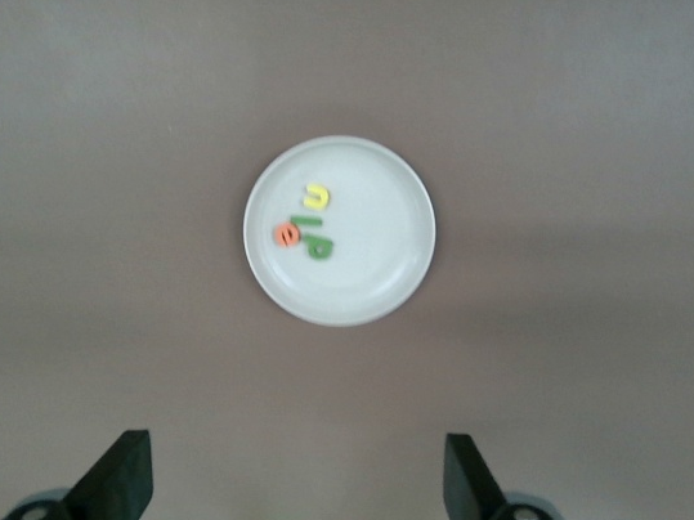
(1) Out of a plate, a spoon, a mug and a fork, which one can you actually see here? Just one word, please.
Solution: Plate
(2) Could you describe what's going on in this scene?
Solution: A round, pale plate sits on a plain brownish-grey surface, with a few small colourful pieces shaped like letters or characters on it. Two dark gripper fingers reach in from the bottom corners of the view. Nothing is being held at the moment.
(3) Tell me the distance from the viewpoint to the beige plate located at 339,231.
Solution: 538mm or so.
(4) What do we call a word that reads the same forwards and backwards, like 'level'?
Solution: It's called a palindrome.
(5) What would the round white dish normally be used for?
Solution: Serving or holding food
